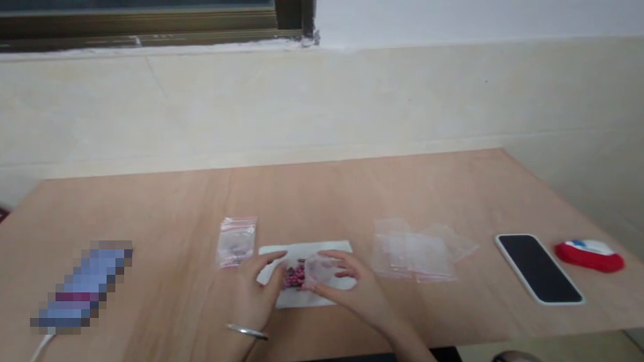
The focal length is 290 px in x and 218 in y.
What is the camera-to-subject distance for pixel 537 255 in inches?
21.10

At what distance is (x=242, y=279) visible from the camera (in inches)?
14.16

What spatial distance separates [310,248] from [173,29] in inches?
21.90

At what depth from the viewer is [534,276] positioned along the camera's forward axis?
50.6cm

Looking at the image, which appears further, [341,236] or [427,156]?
[427,156]

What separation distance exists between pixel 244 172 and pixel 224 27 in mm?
422

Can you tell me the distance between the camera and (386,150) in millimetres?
777

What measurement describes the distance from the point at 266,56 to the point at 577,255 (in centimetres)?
71.4

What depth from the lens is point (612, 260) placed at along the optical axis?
518 millimetres

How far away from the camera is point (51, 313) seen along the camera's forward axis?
443mm

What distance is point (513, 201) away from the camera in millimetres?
660

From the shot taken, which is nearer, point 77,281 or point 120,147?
point 77,281

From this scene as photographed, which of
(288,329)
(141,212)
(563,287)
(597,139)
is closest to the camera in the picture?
(288,329)

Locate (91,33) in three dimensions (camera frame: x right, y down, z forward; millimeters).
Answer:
(-383, -324, 436)

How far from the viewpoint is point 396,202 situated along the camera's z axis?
0.648 meters

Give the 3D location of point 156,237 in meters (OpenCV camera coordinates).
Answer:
(-0.323, 0.147, 0.558)

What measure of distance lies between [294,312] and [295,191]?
321mm

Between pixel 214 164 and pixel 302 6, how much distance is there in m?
0.492

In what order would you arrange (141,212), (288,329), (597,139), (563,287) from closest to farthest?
(288,329) → (563,287) → (141,212) → (597,139)

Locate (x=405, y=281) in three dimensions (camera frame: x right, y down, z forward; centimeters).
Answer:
(13.8, 21.9, 49.9)

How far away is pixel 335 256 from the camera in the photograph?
415mm

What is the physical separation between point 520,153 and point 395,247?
56.3 centimetres

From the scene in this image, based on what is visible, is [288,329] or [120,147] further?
[120,147]
